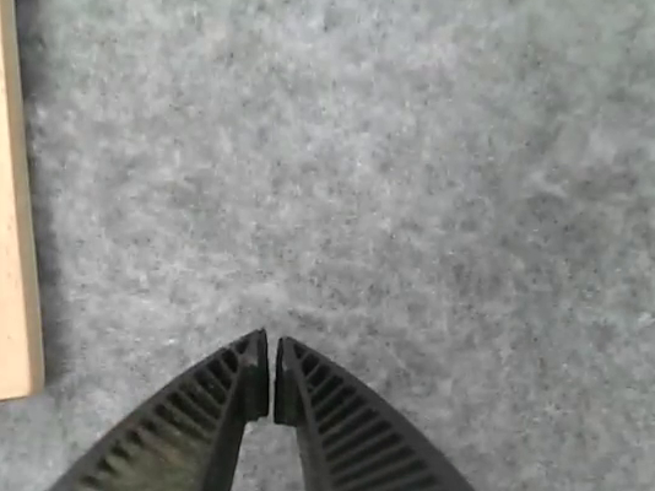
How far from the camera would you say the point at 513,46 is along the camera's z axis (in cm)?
14.5

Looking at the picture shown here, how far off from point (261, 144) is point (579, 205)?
0.081 metres

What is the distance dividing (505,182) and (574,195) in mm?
17

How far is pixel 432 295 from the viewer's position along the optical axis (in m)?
0.139

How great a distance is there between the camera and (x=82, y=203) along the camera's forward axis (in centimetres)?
13.4

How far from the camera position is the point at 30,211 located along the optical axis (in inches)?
5.13

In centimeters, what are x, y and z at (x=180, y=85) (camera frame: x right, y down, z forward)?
(-3.7, -4.0, 13.8)

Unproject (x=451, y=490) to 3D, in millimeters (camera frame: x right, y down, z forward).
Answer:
(19, 37, 84)

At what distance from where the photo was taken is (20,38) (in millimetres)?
136

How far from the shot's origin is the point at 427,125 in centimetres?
14.2

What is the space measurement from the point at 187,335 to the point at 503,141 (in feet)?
0.302

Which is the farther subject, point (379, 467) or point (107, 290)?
point (107, 290)

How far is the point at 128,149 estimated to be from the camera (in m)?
0.136

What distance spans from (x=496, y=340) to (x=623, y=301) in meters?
0.033

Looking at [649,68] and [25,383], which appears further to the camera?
[649,68]

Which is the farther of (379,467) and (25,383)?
(25,383)

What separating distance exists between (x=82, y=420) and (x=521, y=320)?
109 millimetres

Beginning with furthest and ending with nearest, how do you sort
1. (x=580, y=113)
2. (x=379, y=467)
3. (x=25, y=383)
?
1. (x=580, y=113)
2. (x=25, y=383)
3. (x=379, y=467)

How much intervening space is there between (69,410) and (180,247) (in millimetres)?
47

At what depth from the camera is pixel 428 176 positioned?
141mm

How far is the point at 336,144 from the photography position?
14.0 cm

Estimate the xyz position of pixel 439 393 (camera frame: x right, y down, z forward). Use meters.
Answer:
(0.027, 0.036, 0.137)

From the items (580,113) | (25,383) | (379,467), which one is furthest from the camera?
(580,113)
